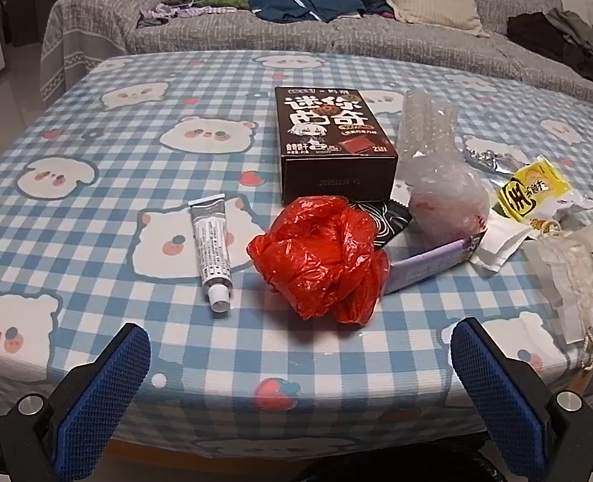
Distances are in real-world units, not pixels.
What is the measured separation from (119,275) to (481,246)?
26.6 cm

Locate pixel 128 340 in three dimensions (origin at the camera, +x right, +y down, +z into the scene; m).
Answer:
(-0.048, 0.029, 0.097)

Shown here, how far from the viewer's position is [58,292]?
221 millimetres

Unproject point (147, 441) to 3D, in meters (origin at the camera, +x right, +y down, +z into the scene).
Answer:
(-0.122, 0.166, 0.257)

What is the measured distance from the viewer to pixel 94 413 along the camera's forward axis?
2.90 inches

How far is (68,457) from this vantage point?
0.190ft

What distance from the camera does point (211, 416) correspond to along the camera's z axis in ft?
0.646

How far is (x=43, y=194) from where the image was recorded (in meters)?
0.294

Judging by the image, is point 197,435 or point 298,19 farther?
point 298,19

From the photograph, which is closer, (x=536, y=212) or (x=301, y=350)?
(x=301, y=350)

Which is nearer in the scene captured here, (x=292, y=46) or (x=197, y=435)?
(x=197, y=435)

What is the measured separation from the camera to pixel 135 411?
0.652ft

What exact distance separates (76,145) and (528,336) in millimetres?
466

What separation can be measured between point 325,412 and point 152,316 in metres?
0.119

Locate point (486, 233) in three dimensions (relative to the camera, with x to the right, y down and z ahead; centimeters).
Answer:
(14.8, -0.5, 26.5)

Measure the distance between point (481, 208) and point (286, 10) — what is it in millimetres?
1089

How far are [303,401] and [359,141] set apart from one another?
0.647 feet

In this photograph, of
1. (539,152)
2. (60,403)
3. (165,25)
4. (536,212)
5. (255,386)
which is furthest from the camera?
(165,25)

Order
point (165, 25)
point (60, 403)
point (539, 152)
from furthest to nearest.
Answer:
point (165, 25), point (539, 152), point (60, 403)

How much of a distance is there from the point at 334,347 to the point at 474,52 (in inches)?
46.04

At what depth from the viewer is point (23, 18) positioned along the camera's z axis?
8.052ft

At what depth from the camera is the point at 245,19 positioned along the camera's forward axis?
3.324ft

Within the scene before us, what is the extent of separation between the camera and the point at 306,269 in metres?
0.195
